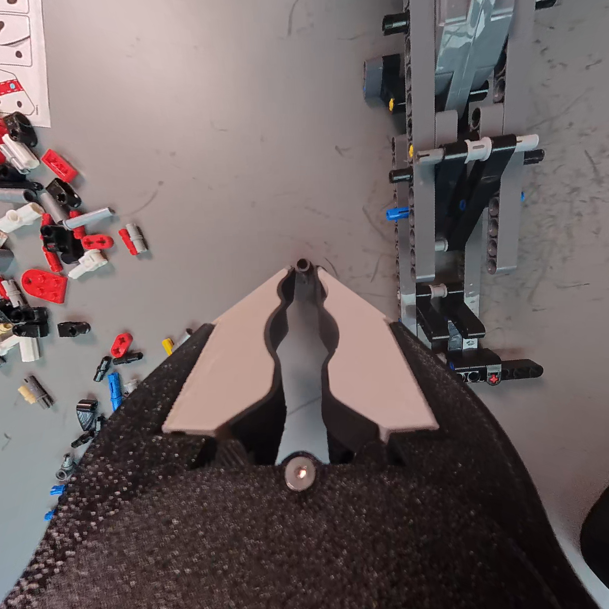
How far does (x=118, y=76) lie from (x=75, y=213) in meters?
0.076

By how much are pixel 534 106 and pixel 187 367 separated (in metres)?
0.197

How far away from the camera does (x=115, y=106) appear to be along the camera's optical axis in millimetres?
146

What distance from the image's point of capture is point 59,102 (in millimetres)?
147

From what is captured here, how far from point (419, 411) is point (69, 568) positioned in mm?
70

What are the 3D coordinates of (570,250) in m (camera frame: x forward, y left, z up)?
(0.142, -0.143, 0.029)

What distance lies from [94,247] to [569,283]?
265 millimetres

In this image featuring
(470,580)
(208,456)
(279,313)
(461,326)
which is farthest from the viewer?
(461,326)

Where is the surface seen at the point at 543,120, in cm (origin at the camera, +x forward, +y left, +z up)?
(13.2, -12.0, 9.3)

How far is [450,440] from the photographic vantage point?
6.1 centimetres

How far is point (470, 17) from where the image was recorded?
3.28 inches

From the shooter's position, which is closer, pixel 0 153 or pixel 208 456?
pixel 208 456

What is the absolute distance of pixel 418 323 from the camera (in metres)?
0.145

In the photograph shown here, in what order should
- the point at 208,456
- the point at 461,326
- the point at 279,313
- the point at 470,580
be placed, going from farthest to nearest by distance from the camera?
the point at 461,326 > the point at 279,313 > the point at 208,456 > the point at 470,580

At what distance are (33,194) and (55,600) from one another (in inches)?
7.64

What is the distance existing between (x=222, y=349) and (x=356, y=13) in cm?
17.1

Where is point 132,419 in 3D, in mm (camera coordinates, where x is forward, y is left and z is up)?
(66, 41, -28)

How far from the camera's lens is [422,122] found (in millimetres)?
96

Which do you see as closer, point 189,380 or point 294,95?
point 189,380

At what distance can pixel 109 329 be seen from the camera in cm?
16.9

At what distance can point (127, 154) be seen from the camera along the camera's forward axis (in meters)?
0.150

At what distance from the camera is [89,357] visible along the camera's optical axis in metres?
0.173

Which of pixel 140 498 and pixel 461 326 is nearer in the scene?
pixel 140 498
